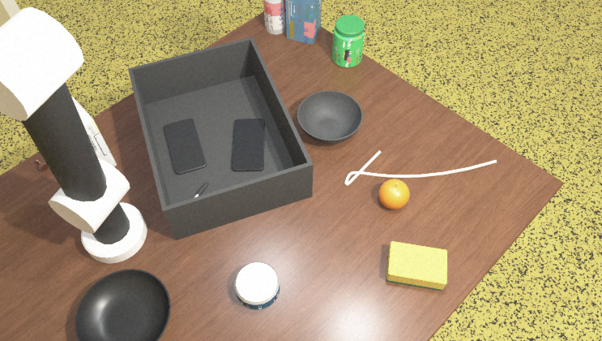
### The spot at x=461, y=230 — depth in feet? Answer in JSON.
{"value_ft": 3.4}

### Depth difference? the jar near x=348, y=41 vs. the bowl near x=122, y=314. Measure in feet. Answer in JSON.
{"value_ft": 1.0}

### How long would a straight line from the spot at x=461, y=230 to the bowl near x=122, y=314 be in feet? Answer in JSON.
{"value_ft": 2.2}

